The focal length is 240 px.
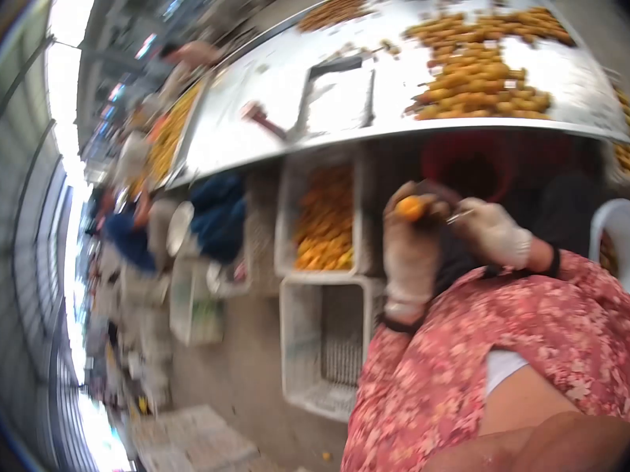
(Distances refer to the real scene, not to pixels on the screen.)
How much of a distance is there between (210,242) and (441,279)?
0.944 m

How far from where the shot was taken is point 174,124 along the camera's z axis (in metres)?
1.533

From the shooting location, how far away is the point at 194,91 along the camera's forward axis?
4.981 feet

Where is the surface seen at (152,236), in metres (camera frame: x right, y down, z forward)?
(-1.222, 0.005, 1.521)

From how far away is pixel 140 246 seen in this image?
1.598m

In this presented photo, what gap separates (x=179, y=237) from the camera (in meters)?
1.329

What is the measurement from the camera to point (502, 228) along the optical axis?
0.781 feet

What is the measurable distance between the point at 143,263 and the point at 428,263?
2.315m

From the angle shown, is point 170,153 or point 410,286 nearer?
point 410,286

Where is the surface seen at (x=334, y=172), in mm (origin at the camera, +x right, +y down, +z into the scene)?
(82, -268, 1000)

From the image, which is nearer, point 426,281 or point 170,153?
point 426,281

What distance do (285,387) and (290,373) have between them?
0.063 m

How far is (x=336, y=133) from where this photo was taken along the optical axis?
0.687 metres

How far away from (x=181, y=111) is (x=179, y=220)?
3.205 feet

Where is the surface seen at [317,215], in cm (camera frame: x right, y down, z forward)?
(1.1, -8.2, 97.6)

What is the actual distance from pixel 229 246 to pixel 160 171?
1.077 meters

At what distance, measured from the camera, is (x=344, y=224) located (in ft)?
2.870

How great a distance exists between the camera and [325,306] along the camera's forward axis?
1.023 m

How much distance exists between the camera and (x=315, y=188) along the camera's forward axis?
106.0 centimetres

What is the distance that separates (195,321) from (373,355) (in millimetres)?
1359
